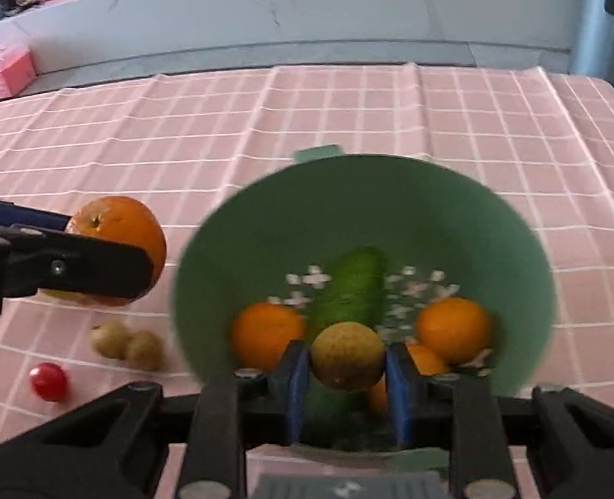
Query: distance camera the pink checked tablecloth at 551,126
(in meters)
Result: approx. 0.452 meters
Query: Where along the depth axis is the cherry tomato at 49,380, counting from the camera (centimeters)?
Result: approx. 27.9 centimeters
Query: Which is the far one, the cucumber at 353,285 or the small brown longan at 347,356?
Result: the cucumber
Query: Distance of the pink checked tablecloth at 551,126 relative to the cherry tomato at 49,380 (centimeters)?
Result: approx. 50.6 centimeters
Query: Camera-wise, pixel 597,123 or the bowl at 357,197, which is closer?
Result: the bowl at 357,197
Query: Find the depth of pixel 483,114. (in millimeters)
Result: approx. 478 millimeters
